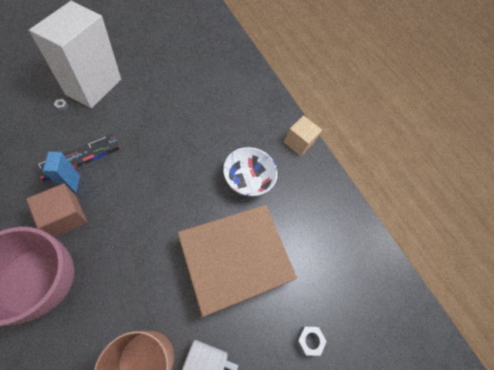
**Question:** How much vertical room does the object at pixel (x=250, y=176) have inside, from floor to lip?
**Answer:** 34 mm.

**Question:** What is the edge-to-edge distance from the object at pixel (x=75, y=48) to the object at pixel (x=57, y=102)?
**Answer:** 14 mm.

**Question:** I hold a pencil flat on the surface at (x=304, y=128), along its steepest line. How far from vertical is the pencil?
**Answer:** 90°.

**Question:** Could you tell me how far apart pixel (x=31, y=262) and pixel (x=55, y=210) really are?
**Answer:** 76 mm.

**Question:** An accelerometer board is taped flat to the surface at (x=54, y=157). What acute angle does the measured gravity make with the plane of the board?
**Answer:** 89°.

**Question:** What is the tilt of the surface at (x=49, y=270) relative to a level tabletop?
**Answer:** 0°.

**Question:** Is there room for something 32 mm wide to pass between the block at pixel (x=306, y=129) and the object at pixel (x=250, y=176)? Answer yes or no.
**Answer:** Yes.

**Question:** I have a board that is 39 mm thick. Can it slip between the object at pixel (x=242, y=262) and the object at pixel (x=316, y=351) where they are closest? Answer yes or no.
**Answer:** Yes.

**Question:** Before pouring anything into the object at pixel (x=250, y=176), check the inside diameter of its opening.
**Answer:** 81 mm.

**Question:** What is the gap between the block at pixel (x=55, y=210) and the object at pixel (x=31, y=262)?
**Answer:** 5 mm.

